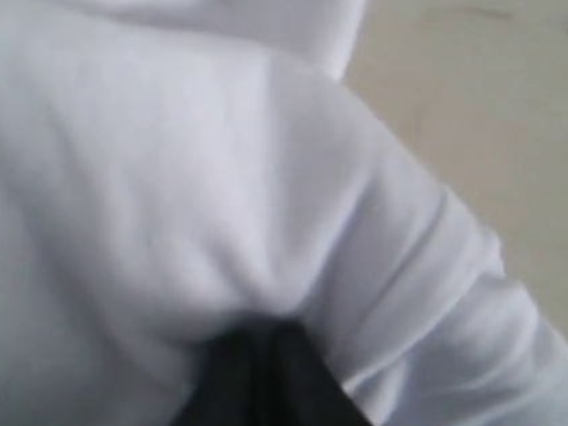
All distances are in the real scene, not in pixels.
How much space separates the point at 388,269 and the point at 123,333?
0.05 m

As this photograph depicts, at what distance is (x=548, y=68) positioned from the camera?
0.12m

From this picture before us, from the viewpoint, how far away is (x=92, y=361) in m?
0.12

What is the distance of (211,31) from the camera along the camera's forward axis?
113 millimetres

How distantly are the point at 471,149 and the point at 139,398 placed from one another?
7.5 cm

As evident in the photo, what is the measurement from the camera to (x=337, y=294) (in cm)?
11.6

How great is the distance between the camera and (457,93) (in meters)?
0.12

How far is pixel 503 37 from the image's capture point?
12.3 centimetres

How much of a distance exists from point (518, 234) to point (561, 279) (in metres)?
0.01

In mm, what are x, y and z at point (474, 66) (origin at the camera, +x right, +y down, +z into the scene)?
(35, -27, 123)

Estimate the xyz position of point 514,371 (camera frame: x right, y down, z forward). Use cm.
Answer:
(4.1, 2.8, 12.1)

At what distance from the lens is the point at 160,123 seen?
0.11 metres

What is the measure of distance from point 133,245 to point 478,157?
65 mm

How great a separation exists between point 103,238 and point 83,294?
0.037 ft

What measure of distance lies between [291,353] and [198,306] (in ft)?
0.07

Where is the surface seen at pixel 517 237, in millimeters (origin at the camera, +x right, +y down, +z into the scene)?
(44, 5, 127)

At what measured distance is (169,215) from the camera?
0.366 ft

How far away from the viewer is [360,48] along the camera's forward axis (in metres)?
0.12
